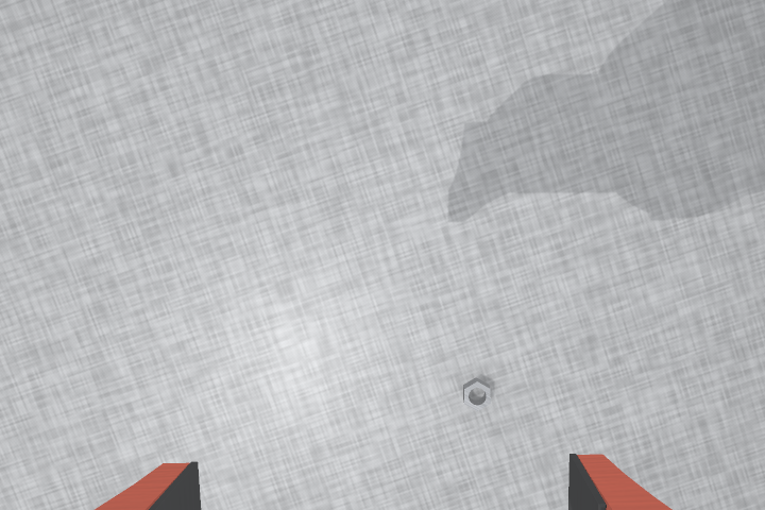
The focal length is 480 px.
**Question:** I'd like to know the vertical offset, gripper frame, from my fingers' line to the point at x=445, y=63. Measure in mm. Roughly is fine. Leave out the unit. Positive means up.
**Answer:** 149

**Question:** How far must I push the gripper forward so the fingertips line up with the nut, in mm? Roughly is fine. Leave out the unit.
**Answer:** 178

**Question:** To center the gripper on the nut, go left or right?
**Answer:** right

**Question:** The gripper tips — how far from the point at x=347, y=174, in mm? Roughly is fine. Leave out the unit.
**Answer:** 211

**Question:** Would a move to the left bring the gripper in line with the point at x=445, y=63?
**Answer:** No.

**Question:** Robot, how far forward along the tool axis is the point at x=445, y=63 from your fingertips, in mm? Roughly is fine. Leave out the unit.
**Answer:** 194

